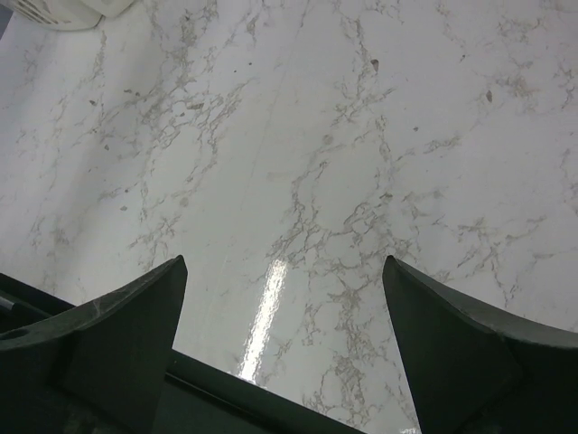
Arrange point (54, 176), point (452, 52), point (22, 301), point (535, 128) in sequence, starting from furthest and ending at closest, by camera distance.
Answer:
point (54, 176), point (22, 301), point (452, 52), point (535, 128)

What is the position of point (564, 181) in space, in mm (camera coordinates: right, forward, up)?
(261, 329, 34)

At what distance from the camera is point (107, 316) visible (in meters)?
0.09

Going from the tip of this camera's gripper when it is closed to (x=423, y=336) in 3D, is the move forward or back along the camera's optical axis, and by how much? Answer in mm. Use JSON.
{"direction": "back", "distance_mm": 42}

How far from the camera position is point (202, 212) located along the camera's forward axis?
0.43 meters

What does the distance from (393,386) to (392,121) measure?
27.3 centimetres

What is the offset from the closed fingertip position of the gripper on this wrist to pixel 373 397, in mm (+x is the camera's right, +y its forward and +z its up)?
(84, 184, -150)

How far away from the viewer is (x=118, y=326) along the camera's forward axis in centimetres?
9.1

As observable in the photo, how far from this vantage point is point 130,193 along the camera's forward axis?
474 millimetres

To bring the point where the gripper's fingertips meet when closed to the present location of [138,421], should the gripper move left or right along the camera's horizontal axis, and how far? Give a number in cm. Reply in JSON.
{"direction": "left", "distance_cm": 4.2}

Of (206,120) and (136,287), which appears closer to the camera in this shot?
(136,287)

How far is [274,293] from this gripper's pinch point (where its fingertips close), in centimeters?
24.4

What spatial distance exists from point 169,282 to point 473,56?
0.41 metres

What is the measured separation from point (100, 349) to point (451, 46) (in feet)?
1.46

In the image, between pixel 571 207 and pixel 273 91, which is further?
pixel 273 91

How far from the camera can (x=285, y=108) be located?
0.44 metres

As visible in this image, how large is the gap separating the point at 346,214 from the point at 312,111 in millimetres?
135

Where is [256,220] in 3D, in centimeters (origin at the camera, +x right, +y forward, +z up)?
(-3.6, 41.1, -0.3)

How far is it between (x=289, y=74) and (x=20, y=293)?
477mm

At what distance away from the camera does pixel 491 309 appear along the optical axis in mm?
88

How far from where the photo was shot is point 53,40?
60.4cm

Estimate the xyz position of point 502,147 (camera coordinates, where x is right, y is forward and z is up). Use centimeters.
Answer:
(21.6, 35.1, 7.0)

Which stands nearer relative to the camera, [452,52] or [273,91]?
[452,52]

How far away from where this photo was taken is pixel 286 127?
1.407ft

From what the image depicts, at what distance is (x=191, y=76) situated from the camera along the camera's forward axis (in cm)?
49.2

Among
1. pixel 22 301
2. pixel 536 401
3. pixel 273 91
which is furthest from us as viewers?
pixel 22 301

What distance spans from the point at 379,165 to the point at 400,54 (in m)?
0.14
